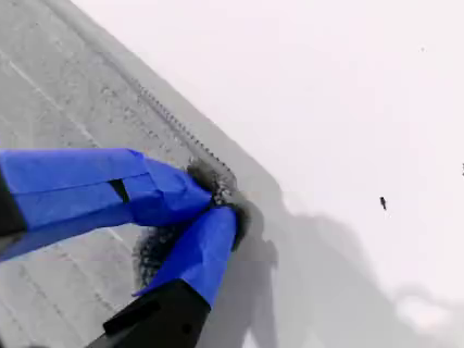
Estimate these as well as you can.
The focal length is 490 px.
Tell me the distance from the viewpoint to the towel at [12, 102].
(A) 939mm
(B) 198mm
(C) 431mm
B
Next: depth of point [45, 80] minus depth of point [330, 332].
(A) 31mm
(B) 44mm
B
The towel at [12, 102] is how far from point [201, 48]?
(A) 86mm
(B) 129mm
A
What is the Euclidean distance between point [425, 45] and point [215, 64]?
(A) 118mm
(B) 35mm
(C) 64mm
C
